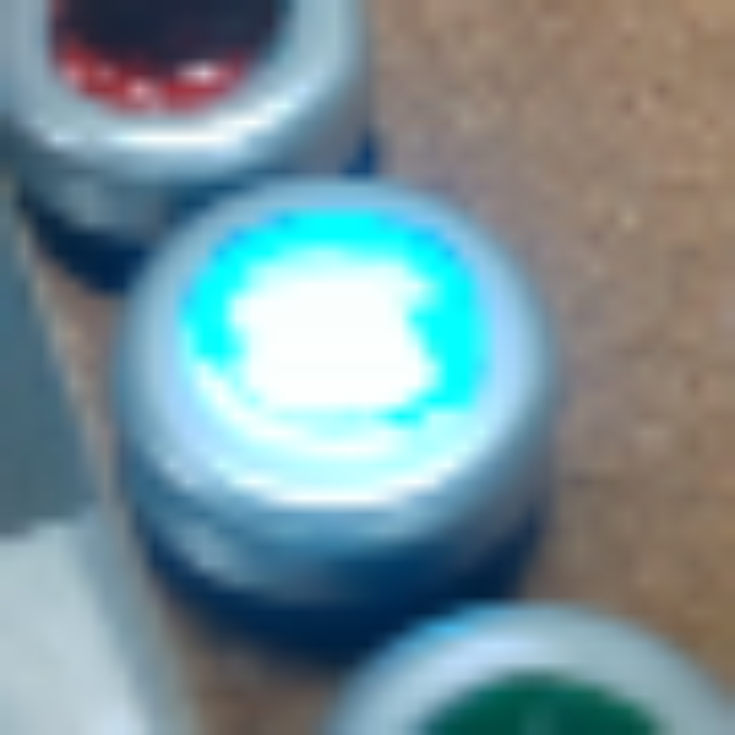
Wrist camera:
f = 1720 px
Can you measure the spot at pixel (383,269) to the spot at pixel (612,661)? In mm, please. 69
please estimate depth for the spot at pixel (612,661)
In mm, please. 228
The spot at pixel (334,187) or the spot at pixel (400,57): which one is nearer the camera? spot at pixel (334,187)
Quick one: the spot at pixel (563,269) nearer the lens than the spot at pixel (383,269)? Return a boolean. false
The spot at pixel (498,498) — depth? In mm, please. 250
